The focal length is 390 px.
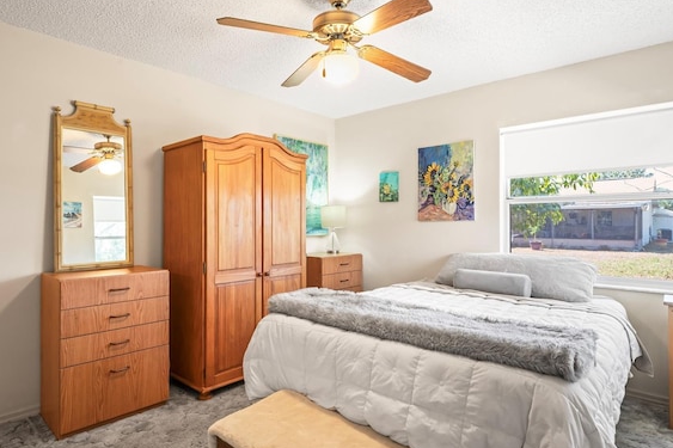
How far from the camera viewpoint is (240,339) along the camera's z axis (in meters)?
3.02

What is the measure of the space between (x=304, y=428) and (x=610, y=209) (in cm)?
287

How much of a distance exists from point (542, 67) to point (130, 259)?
3570mm

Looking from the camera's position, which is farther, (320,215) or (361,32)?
(320,215)

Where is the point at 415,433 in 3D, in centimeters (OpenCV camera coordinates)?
(29, 76, 143)

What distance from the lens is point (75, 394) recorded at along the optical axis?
89.4 inches

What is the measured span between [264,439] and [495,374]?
871 mm

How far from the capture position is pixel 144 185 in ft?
10.1

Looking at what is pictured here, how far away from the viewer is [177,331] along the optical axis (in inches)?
118

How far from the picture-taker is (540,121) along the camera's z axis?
3.22 metres

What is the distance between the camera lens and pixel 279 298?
87.9 inches

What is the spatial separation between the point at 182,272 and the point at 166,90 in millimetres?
1513

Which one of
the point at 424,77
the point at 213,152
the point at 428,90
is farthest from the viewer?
the point at 428,90

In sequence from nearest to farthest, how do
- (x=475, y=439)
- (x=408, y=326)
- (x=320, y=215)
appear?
(x=475, y=439)
(x=408, y=326)
(x=320, y=215)

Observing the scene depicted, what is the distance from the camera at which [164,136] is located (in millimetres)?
3196

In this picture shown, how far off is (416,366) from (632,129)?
2660 millimetres

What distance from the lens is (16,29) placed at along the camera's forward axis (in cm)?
248

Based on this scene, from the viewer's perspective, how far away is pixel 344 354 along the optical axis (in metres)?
1.75

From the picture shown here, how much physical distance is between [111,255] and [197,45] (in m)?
1.64

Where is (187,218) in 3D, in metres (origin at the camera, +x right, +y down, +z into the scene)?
(-1.13, -0.05, 2.92)

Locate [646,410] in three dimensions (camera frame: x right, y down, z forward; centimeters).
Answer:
(204, 123, 259)

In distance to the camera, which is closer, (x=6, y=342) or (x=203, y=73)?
(x=6, y=342)

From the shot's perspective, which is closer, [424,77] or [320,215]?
[424,77]
